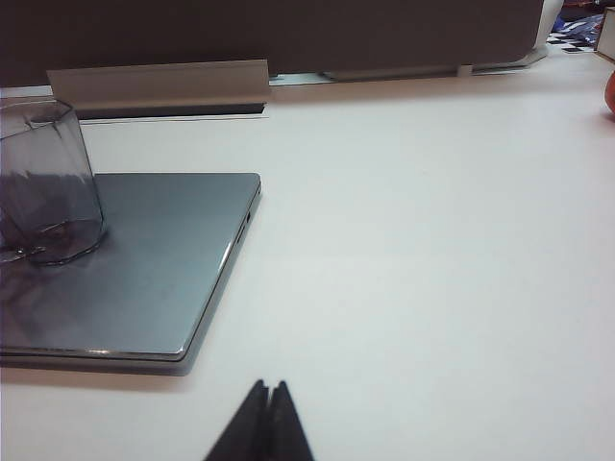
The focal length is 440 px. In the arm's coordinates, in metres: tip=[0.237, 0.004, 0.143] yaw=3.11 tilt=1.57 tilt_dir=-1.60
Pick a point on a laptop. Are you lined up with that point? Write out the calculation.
Laptop: at (145, 270)
Where the gripper would land if lowered straight down: below the picture
Error right in the picture ≈ -0.122 m
Error up in the picture ≈ 0.191 m
Picture right, in the arm's axes = (cos(yaw), sin(yaw)) = (cos(3.11), sin(3.11)) = (-1.000, 0.032)
Picture up, in the arm's axes = (-sin(yaw), cos(yaw)) = (-0.032, -1.000)
Move = error right × picture right + error up × picture up = -0.122 × (-1.000, 0.032) + 0.191 × (-0.032, -1.000) = (0.116, -0.195) m
New position = tip + move = (0.237, 0.004) + (0.116, -0.195) = (0.353, -0.191) m
Length of the move = √(0.116² + (-0.195)²) = 0.227 m
Lined up (within 0.02 m)? 0.227 ≥ 0.02, so no
